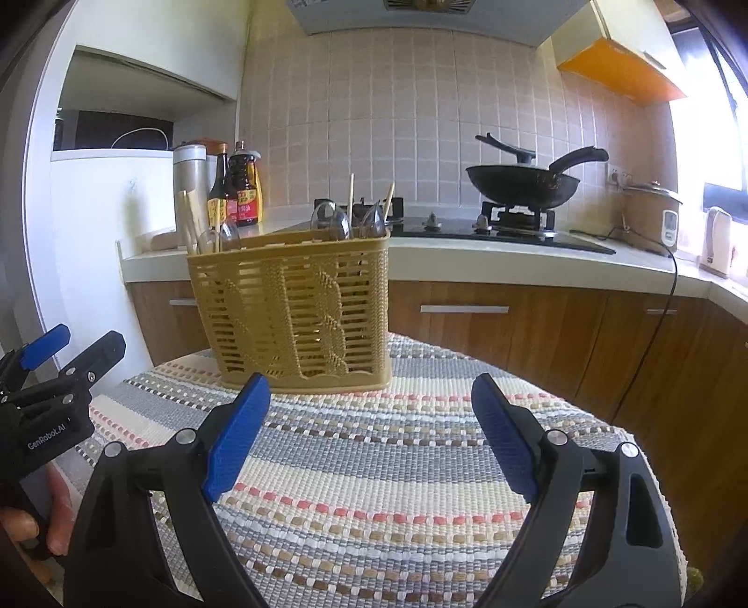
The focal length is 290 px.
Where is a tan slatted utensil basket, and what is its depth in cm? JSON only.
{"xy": [299, 309], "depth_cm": 23.2}
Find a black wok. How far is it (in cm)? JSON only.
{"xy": [524, 180], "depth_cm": 52.3}
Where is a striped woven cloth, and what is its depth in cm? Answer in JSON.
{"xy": [388, 477], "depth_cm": 17.6}
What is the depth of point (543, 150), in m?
0.795
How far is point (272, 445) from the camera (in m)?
0.203
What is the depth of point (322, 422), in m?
0.230
